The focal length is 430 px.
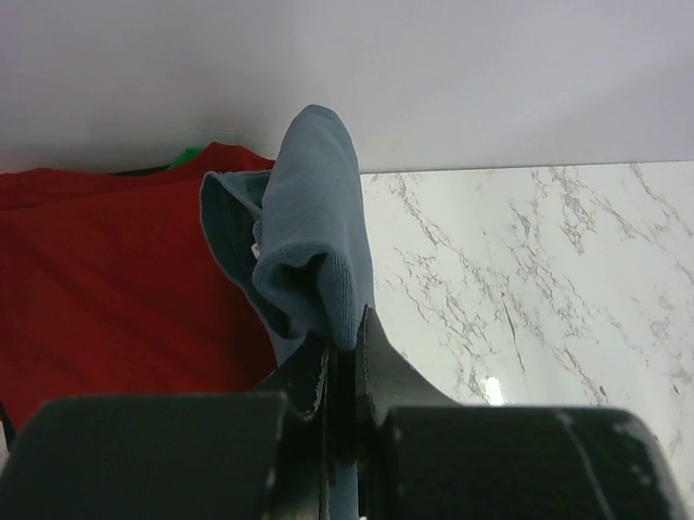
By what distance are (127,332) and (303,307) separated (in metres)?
0.256

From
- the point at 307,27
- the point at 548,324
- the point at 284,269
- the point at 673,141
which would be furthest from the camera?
the point at 673,141

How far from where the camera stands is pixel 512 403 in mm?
498

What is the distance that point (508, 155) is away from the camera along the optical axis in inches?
22.05

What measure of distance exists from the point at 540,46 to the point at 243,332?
0.340 m

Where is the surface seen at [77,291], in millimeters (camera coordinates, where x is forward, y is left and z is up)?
(307, 201, -22)

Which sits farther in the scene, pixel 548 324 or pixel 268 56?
pixel 548 324

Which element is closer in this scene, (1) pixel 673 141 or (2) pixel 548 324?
(2) pixel 548 324

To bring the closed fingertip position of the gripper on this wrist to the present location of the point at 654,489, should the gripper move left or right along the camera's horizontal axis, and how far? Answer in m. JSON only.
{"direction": "right", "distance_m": 0.023}

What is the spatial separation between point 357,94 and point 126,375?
0.294 metres

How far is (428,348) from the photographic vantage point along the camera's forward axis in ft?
1.598

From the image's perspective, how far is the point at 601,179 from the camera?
2.129 ft

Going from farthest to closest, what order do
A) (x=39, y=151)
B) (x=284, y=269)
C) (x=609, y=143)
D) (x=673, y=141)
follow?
(x=673, y=141) > (x=609, y=143) > (x=39, y=151) > (x=284, y=269)

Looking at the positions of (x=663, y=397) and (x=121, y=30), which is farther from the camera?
(x=663, y=397)

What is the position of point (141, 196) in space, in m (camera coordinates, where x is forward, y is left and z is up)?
(0.337, 0.169, 0.052)

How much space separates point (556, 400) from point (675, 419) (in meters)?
0.191

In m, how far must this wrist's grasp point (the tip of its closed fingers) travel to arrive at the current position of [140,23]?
0.234

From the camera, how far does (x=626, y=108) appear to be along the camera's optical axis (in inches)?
19.56

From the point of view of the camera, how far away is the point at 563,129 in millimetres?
519

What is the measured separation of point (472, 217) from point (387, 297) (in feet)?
0.548

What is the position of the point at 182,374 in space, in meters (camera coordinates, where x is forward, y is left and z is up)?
(0.324, 0.130, -0.086)

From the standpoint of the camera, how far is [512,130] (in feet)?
1.625

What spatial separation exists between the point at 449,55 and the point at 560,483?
1.206ft

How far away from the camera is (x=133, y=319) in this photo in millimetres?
319

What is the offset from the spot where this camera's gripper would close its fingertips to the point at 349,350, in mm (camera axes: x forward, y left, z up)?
(-48, -1, -3)

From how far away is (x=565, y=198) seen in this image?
0.614m

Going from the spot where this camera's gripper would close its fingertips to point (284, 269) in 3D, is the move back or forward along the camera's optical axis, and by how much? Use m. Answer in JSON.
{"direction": "back", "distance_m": 0.033}
